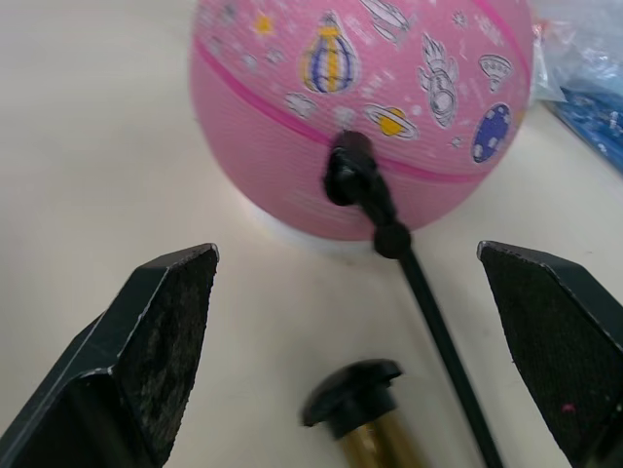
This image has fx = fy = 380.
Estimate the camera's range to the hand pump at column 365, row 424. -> 16.1 centimetres.
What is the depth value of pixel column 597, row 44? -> 40.8 centimetres.
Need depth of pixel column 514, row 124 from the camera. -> 17.0 centimetres.
